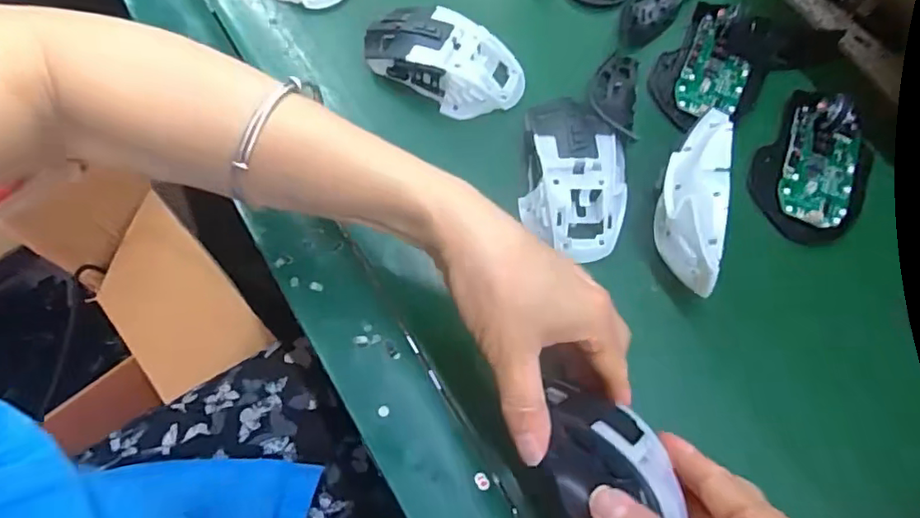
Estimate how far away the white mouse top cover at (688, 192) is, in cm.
35.0
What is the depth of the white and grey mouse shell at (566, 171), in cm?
37.4
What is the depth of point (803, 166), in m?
0.381
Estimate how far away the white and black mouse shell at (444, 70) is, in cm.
40.9
